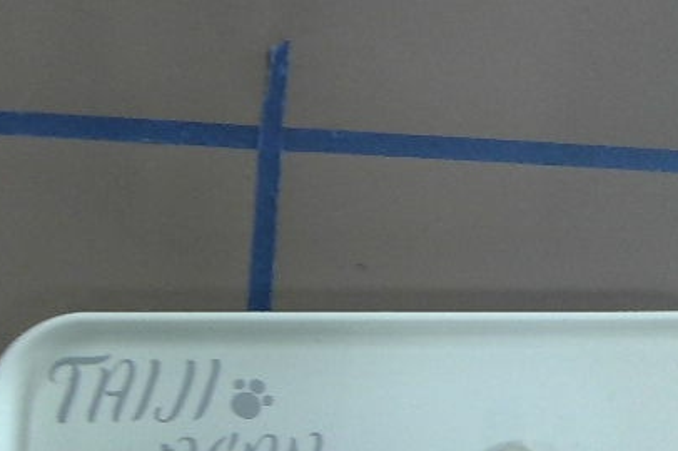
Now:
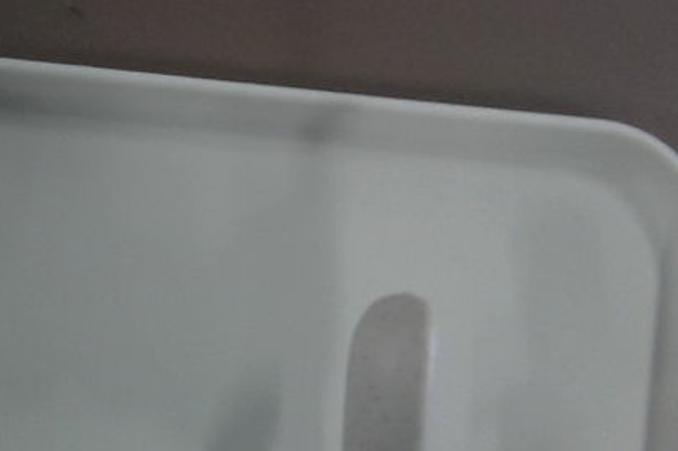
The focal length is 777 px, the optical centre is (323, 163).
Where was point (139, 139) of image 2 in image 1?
[410, 346]
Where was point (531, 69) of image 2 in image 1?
[641, 275]
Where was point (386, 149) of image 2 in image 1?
[560, 337]
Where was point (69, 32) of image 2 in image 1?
[358, 280]
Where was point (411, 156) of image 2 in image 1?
[575, 339]
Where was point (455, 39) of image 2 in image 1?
[594, 261]
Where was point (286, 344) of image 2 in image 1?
out of view
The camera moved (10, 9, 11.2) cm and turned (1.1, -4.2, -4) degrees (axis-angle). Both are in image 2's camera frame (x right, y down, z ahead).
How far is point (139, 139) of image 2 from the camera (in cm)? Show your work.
In image 1: (410, 346)
Lens distortion: small
With the camera's turn undone = (410, 346) rotated by (-1.1, 4.2, 4) degrees = (455, 372)
Parallax in x = 455 - 139 = 316 px
Pixels from centre = 455 - 323 = 132 px
Depth = (focal length * move right - pixels from centre * move ahead) / parallax = (777 * 10 - 132 * 11.2) / 316 = (7770 - 1478.4) / 316 = 6291.6 / 316 = 19.9 cm
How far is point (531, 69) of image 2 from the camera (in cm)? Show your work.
In image 1: (641, 275)
Lens distortion: small
With the camera's turn undone = (641, 275) rotated by (-1.1, 4.2, 4) degrees = (701, 319)
Parallax in y = 319 - 69 = 250 px
Pixels from centre = 319 - 163 = 156 px
Depth = (focal length * move down - pixels from centre * move ahead) / parallax = (777 * 9 - 156 * 11.2) / 250 = (6993 - 1747.2) / 250 = 5245.8 / 250 = 21.0 cm
